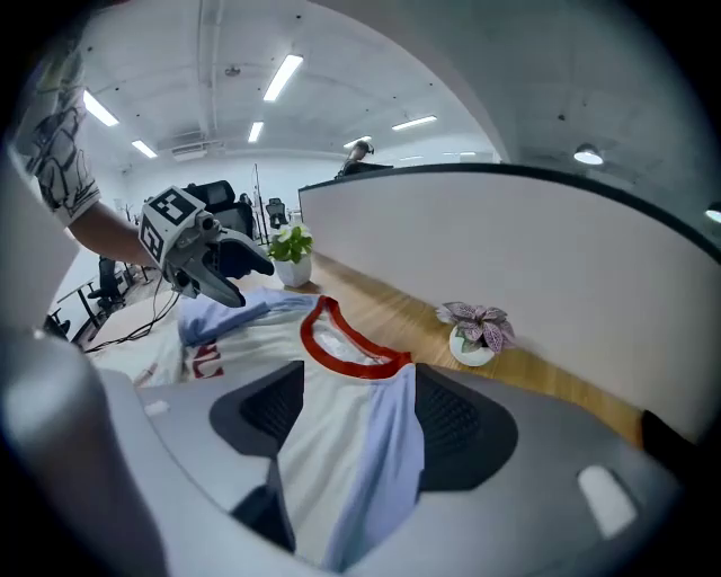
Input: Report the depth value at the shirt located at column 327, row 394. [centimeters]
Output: 17 cm
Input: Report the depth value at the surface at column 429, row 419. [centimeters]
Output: 7 cm
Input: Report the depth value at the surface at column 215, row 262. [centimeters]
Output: 21 cm
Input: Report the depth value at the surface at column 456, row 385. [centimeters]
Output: 6 cm
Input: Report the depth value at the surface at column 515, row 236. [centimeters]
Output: 18 cm
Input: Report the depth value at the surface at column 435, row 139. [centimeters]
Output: 366 cm
